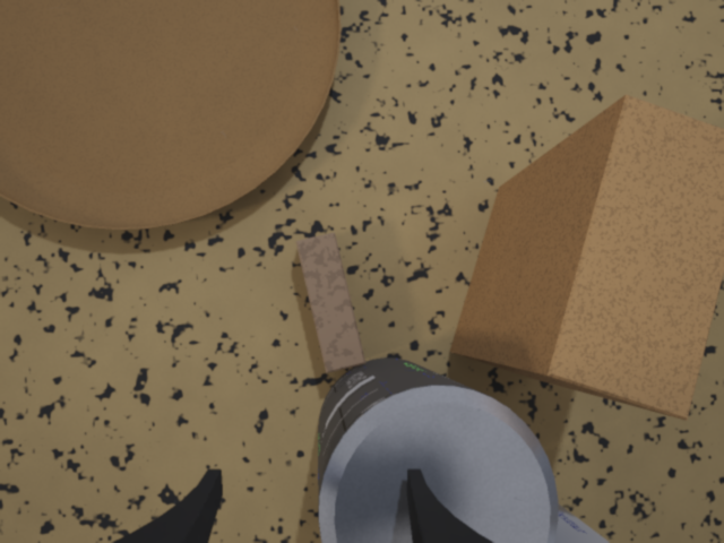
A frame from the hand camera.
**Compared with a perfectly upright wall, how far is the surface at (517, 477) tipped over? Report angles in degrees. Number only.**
90

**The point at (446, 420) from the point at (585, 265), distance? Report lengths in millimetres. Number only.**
60

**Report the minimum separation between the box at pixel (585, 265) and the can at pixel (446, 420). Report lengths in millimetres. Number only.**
14

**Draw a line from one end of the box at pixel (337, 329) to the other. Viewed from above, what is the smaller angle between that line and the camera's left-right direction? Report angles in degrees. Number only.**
77

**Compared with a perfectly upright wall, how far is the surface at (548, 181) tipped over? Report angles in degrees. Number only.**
0

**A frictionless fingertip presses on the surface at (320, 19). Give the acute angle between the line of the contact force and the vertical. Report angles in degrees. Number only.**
23

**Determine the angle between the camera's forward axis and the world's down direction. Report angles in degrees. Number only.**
7

